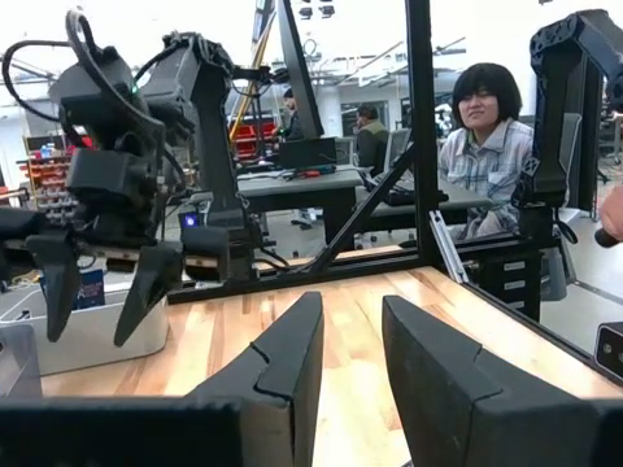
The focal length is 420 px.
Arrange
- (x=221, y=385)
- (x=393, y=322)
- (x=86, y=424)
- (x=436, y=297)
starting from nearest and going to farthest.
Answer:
1. (x=86, y=424)
2. (x=221, y=385)
3. (x=393, y=322)
4. (x=436, y=297)

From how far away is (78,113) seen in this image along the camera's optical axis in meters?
0.30

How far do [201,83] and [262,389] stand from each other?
655 millimetres

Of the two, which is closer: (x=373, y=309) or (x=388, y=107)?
(x=373, y=309)

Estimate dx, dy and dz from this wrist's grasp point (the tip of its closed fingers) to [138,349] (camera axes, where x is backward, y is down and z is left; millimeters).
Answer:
(-344, 106, 198)

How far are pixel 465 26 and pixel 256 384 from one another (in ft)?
12.92

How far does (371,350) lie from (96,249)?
0.836ft

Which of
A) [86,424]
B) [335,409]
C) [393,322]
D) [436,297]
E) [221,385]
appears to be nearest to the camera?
[86,424]

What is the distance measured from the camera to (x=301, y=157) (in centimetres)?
115.2

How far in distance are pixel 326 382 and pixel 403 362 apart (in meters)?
0.29

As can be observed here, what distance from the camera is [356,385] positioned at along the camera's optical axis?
354 mm

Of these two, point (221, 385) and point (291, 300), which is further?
point (291, 300)

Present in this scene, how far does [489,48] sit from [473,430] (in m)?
3.92

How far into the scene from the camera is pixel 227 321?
1.602 ft

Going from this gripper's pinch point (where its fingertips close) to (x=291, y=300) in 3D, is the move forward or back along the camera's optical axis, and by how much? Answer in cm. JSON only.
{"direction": "forward", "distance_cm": 41.0}

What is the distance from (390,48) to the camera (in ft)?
11.70

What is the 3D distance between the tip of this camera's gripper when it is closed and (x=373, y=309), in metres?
0.37

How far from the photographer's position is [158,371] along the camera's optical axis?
1.342 ft

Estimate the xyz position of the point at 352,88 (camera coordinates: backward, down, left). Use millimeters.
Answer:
(-3668, -1260, -357)

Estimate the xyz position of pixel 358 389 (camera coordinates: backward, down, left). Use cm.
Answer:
(-34.8, 13.0, -4.0)

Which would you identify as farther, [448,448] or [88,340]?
[88,340]

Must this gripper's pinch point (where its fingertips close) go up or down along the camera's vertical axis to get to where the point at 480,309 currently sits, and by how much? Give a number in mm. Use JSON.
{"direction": "down", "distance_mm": 61}

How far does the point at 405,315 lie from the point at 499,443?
0.132 feet

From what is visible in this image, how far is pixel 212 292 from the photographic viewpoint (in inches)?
22.84

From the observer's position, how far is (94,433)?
36mm

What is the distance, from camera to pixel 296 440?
0.212ft

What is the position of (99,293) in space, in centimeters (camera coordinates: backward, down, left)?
(-52.8, 7.6, 26.7)
